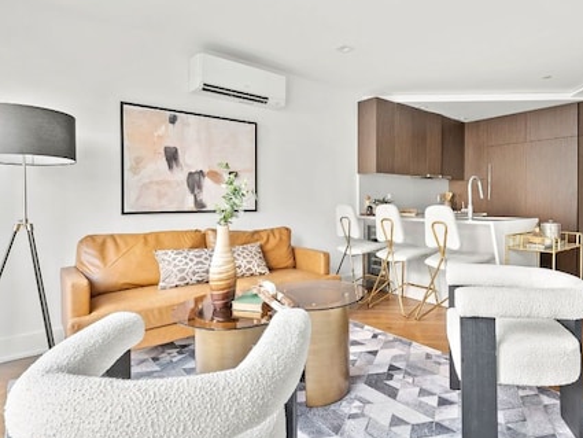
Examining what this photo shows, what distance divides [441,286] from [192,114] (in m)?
2.78

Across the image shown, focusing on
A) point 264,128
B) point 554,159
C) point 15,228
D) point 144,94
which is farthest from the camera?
point 554,159

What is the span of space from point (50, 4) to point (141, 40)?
0.59m

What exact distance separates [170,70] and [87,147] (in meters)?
0.89

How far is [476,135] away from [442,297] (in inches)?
118

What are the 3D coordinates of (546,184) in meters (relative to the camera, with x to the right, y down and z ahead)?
(3.32, -0.44, 4.65)

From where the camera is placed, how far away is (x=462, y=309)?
145 cm

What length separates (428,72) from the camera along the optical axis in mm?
3675

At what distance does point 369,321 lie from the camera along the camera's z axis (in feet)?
10.7

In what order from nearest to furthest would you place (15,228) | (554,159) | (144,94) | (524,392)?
(524,392), (15,228), (144,94), (554,159)

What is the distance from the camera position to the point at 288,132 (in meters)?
4.01

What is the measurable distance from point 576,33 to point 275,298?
117 inches

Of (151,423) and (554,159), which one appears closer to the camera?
(151,423)

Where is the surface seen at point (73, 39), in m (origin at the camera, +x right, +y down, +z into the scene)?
(-1.52, -1.28, 2.90)

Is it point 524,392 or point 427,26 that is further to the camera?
point 427,26

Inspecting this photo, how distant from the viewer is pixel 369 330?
3.05m

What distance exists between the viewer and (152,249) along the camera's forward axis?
304 cm

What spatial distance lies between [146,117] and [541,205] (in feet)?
15.5

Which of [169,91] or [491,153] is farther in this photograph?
[491,153]

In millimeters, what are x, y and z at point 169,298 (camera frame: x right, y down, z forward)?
(-746, 493, 2589)

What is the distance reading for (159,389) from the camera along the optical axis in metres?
0.66

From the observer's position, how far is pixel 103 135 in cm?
302

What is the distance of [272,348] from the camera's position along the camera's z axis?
0.79 m
